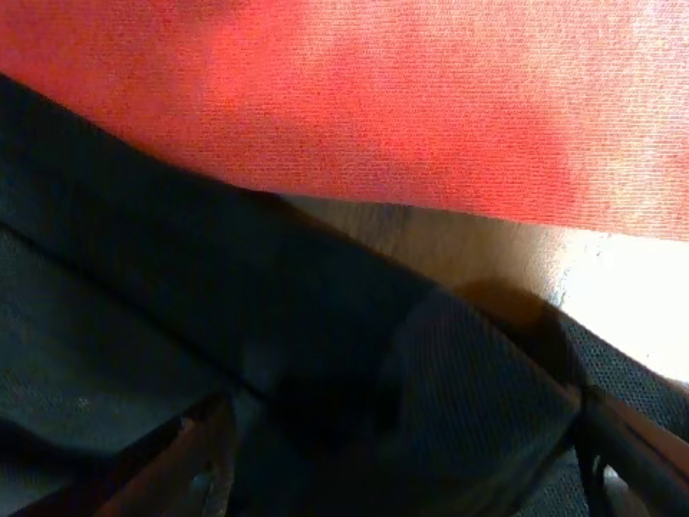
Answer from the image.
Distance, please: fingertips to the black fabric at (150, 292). 2.3 inches.
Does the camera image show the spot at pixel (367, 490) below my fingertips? Yes.
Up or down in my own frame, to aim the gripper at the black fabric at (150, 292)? Up.
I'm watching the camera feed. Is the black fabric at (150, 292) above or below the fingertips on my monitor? Above.
